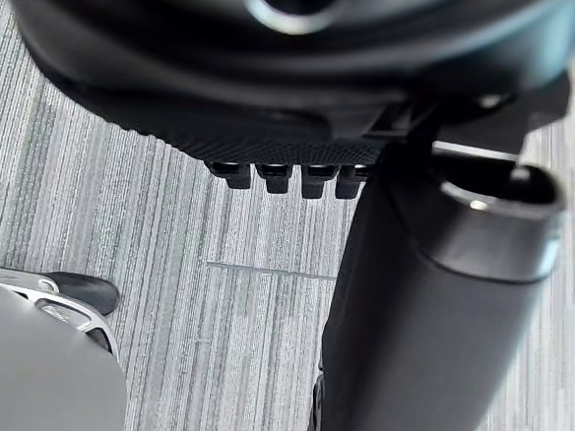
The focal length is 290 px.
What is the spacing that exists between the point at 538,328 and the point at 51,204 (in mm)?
1388

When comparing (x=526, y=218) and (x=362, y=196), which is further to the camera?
(x=362, y=196)

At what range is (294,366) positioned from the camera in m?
0.621

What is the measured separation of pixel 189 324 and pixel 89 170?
327mm

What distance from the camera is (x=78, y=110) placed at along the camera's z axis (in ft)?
1.781

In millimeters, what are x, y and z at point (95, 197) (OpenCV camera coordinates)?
(-335, -31, 532)

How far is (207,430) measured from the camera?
54.6 cm

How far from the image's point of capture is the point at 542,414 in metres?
0.908

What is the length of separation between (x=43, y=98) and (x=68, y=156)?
107 mm

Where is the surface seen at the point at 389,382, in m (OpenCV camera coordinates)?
(0.018, 0.030, 0.050)

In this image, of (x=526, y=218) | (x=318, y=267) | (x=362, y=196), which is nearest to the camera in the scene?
(x=526, y=218)

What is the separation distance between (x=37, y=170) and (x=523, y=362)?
136.6cm

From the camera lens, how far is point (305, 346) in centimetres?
63.4

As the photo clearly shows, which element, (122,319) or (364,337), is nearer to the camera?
(364,337)

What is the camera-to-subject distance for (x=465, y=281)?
0.041 metres

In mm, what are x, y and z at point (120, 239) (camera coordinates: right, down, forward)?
(-296, 44, 535)

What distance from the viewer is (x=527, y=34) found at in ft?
0.127

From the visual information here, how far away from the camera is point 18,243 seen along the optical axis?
49.0cm

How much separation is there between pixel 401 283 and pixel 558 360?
143.1cm

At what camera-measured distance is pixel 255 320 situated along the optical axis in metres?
0.602

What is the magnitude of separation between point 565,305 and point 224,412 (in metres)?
1.257

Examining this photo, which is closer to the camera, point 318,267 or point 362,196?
point 362,196

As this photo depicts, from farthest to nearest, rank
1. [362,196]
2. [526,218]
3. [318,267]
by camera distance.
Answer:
[318,267] > [362,196] > [526,218]
